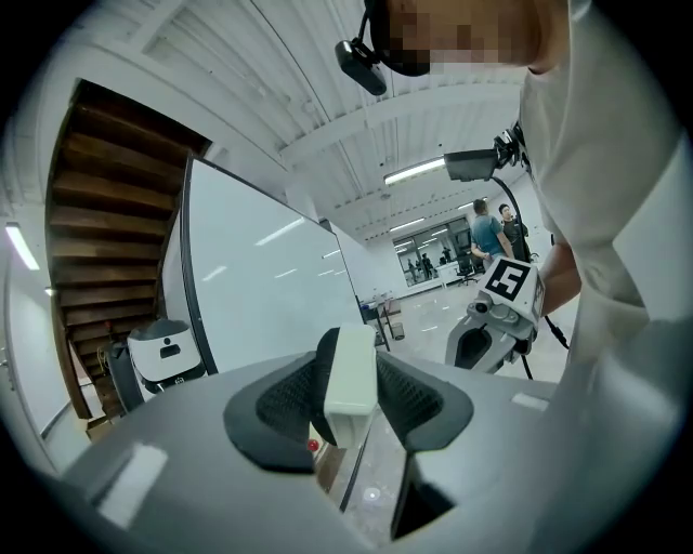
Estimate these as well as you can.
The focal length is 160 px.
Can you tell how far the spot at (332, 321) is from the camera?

0.85 m

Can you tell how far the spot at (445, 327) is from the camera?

2.51 m

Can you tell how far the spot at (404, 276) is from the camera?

4.39 m

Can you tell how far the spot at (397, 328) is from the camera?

2.85 m

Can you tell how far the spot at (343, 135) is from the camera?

1.32 m

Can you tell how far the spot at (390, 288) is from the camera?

4.47 m

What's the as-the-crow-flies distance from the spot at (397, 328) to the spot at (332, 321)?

2.36 m

